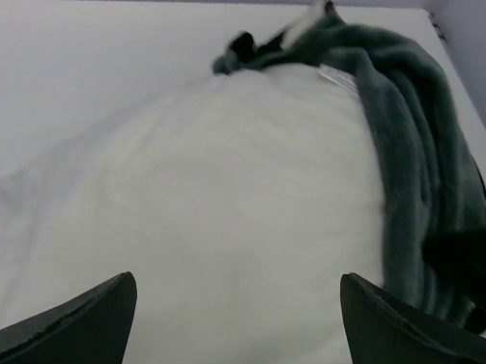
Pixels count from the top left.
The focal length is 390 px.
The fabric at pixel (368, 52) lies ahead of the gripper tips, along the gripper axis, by 293 mm.
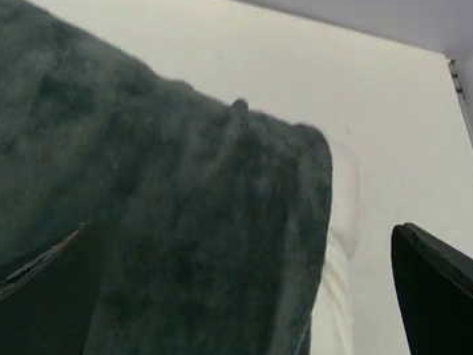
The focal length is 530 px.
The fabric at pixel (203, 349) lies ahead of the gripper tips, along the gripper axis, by 27 mm.
